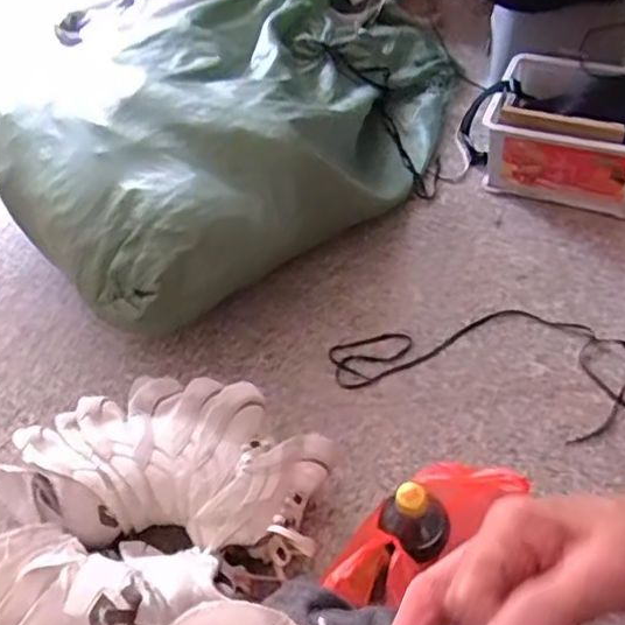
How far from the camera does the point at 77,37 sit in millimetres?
1632

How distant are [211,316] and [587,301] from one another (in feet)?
2.031

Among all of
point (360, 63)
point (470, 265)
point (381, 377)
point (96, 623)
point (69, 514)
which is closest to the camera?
point (96, 623)

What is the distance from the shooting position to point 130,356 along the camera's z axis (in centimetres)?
114.9

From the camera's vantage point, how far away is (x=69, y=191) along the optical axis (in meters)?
1.054

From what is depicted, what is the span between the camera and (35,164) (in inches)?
43.77

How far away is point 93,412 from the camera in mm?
944

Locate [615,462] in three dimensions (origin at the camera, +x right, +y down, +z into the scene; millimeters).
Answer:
(413, 204, 916)

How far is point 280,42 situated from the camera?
54.94 inches

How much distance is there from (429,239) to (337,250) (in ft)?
0.552

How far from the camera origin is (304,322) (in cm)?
114.6

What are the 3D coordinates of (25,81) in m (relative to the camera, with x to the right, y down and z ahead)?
(-0.679, -0.548, 1.626)

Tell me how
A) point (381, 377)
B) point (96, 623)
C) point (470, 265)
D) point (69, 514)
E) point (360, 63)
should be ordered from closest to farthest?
point (96, 623) → point (69, 514) → point (381, 377) → point (470, 265) → point (360, 63)

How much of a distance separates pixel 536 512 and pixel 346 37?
1.396 m

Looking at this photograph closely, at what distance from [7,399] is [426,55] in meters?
1.176

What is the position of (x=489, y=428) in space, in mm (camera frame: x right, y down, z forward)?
(255, 167, 975)

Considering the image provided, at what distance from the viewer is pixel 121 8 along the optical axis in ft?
5.395

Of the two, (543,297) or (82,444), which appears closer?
(82,444)

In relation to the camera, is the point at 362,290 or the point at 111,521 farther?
the point at 362,290

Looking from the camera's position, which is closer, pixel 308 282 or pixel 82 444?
pixel 82 444

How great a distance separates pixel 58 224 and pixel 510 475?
0.744 meters

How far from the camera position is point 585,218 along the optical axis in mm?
1199

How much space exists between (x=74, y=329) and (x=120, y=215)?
0.299m
